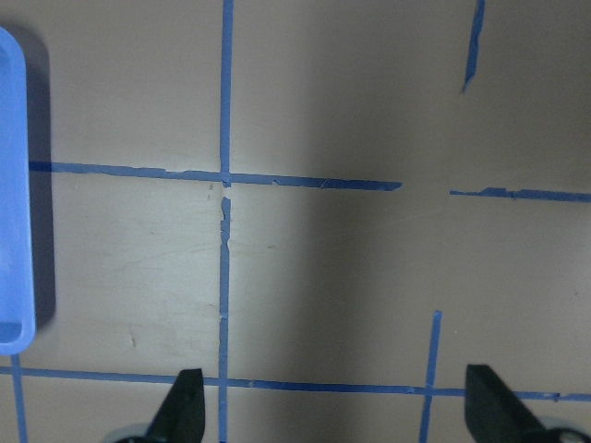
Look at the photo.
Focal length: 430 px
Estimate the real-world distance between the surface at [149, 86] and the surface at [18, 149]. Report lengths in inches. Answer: Approx. 5.7 inches.
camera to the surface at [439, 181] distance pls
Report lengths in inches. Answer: Approx. 17.7 inches.
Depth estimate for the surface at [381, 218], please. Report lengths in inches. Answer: Approx. 18.0 inches.
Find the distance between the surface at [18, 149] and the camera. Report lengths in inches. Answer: Approx. 16.8 inches.
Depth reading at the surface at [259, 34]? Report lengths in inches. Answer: Approx. 16.5 inches.
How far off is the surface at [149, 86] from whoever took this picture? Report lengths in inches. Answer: Approx. 16.9 inches.
